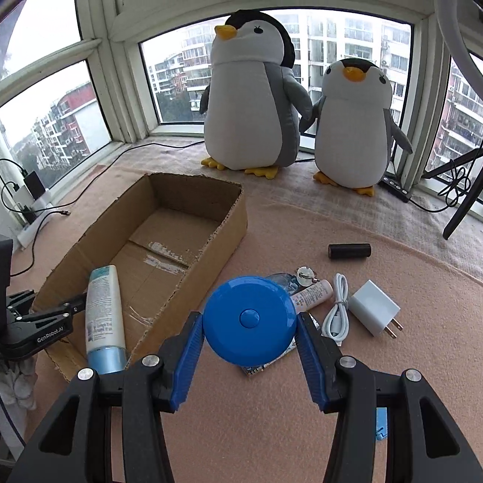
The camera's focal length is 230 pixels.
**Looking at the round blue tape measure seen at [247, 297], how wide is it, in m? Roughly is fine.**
0.05

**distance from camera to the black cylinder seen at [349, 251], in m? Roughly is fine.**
0.25

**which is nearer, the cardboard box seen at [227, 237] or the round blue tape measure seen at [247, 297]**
round blue tape measure

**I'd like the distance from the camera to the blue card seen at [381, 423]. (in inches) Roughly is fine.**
5

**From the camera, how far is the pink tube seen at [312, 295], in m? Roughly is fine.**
0.21

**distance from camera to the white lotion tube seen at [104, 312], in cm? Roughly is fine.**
20

